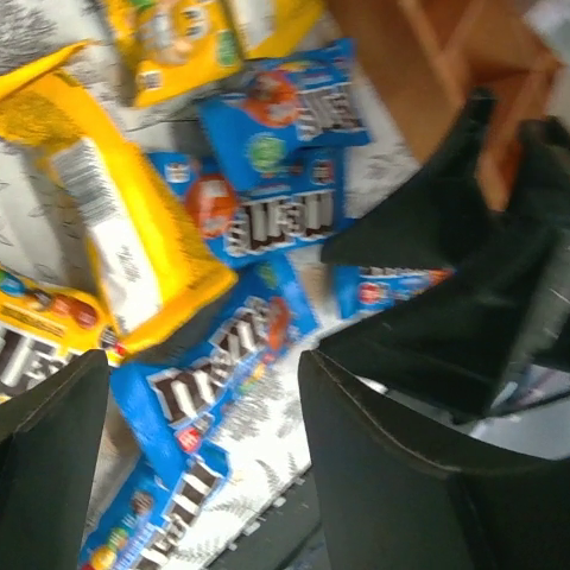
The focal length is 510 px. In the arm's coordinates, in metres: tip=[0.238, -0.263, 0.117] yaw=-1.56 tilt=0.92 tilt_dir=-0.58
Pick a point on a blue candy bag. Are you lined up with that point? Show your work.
Blue candy bag: at (292, 112)
Spot straight below the gripper: (94, 311)
Error right in the image ≈ 0.093 m
Error up in the image ≈ 0.087 m
Image right, in the arm's axes = (cos(yaw), sin(yaw)) = (cos(-1.56), sin(-1.56)) = (0.011, -1.000)
Image up, in the arm's axes = (-sin(yaw), cos(yaw)) = (1.000, 0.011)
Move = error right · image right + error up · image up = 0.093 · (0.011, -1.000) + 0.087 · (1.000, 0.011) = (0.088, -0.092) m
New position = tip + move = (0.238, -0.263) + (0.088, -0.092) = (0.326, -0.355) m
Length of the move = √(0.088² + (-0.092)²) = 0.127 m
Lined up (within 0.02 m)? 0.127 ≥ 0.02, so no
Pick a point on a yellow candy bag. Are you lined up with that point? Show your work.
Yellow candy bag: at (163, 276)
Spot straight below the gripper: (94, 311)
Error right in the image ≈ 0.028 m
Error up in the image ≈ 0.014 m
Image right, in the arm's axes = (cos(yaw), sin(yaw)) = (cos(-1.56), sin(-1.56)) = (0.011, -1.000)
Image up, in the arm's axes = (-sin(yaw), cos(yaw)) = (1.000, 0.011)
Move = error right · image right + error up · image up = 0.028 · (0.011, -1.000) + 0.014 · (1.000, 0.011) = (0.014, -0.028) m
New position = tip + move = (0.238, -0.263) + (0.014, -0.028) = (0.252, -0.291) m
Length of the move = √(0.014² + (-0.028)²) = 0.031 m
Lined up (within 0.02 m)? 0.031 ≥ 0.02, so no
